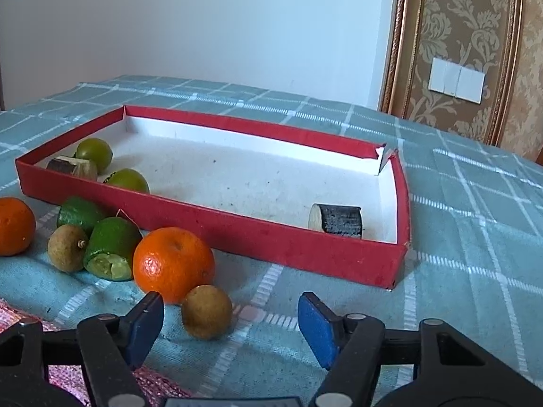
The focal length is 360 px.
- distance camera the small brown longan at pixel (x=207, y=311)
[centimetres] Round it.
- I'd say 16 centimetres.
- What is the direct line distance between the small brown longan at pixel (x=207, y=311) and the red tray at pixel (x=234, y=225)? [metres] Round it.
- approx 0.07 metres
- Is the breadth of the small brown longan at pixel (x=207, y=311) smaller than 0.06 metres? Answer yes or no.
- Yes
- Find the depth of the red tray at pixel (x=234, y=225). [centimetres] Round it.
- 22 centimetres, roughly.
